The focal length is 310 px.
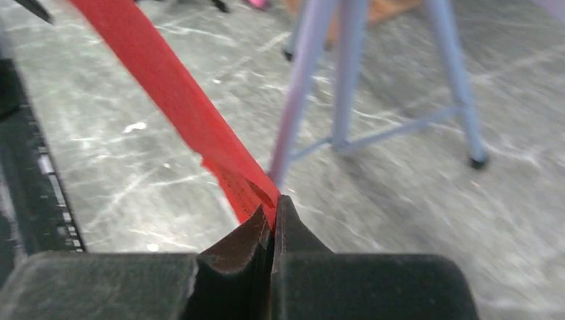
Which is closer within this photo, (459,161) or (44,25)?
(459,161)

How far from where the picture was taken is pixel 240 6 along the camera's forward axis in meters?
0.52

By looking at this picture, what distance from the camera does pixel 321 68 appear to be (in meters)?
0.45

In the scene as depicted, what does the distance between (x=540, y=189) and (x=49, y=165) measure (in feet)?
2.09

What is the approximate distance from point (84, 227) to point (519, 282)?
20.19 inches

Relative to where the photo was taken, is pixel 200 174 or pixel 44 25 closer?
pixel 200 174

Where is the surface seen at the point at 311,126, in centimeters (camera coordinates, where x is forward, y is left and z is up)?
(41.9, -3.9, 4.5)

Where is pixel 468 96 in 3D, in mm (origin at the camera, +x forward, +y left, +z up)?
(258, -157, 53)

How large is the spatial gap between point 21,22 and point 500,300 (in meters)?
0.84

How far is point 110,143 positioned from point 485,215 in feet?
1.62

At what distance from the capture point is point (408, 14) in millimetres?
472

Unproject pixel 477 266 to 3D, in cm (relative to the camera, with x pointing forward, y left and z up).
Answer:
(33.1, -21.2, -11.5)

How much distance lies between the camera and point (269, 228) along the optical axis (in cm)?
10.0

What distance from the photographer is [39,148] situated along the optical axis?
0.46 meters

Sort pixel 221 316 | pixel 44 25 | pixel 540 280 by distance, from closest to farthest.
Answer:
pixel 221 316 < pixel 540 280 < pixel 44 25

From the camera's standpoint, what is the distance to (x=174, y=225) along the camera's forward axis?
38.9 cm

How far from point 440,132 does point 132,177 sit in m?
0.41

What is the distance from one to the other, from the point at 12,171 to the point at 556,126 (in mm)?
728

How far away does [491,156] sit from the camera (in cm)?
37.5

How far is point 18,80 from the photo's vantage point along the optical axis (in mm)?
513

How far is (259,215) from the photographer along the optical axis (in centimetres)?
11.2

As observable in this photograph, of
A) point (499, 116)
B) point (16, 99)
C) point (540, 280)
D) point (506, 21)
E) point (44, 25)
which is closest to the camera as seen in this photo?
point (540, 280)

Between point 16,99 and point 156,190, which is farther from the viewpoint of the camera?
point 16,99
